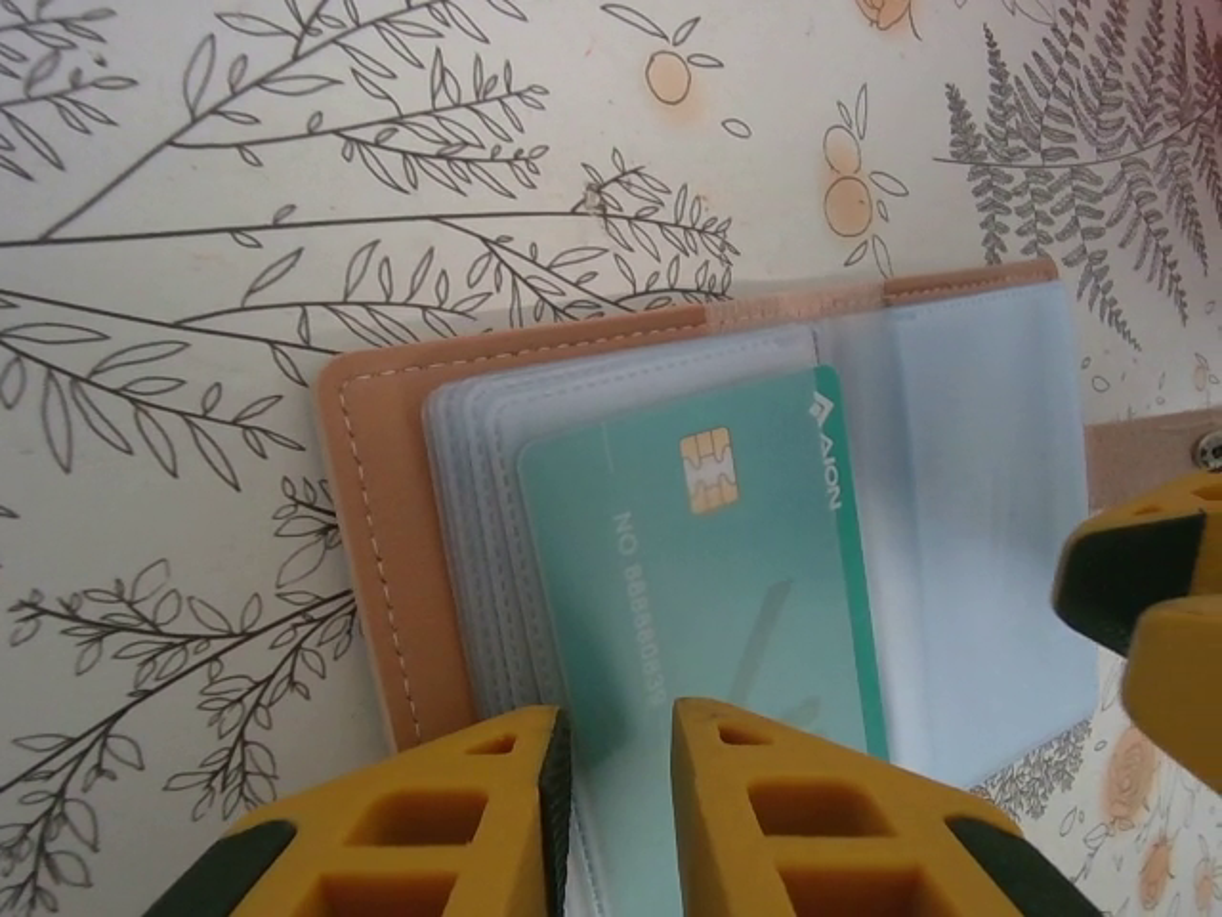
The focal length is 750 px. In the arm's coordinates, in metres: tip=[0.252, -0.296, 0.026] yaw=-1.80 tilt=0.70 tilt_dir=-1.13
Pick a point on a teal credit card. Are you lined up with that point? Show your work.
Teal credit card: at (694, 520)
Going straight down, the gripper lands at: (601, 728)
Error right in the image ≈ 0.014 m
Error up in the image ≈ 0.026 m
Image right, in the arm's axes = (cos(yaw), sin(yaw)) = (cos(-1.80), sin(-1.80)) = (-0.227, -0.974)
Image up, in the arm's axes = (-sin(yaw), cos(yaw)) = (0.974, -0.227)
Move = error right × image right + error up × image up = 0.014 × (-0.227, -0.974) + 0.026 × (0.974, -0.227) = (0.022, -0.020) m
New position = tip + move = (0.252, -0.296) + (0.022, -0.020) = (0.274, -0.316) m
Length of the move = √(0.022² + (-0.020)²) = 0.030 m
Lined up (within 0.02 m)? 0.030 ≥ 0.02, so no
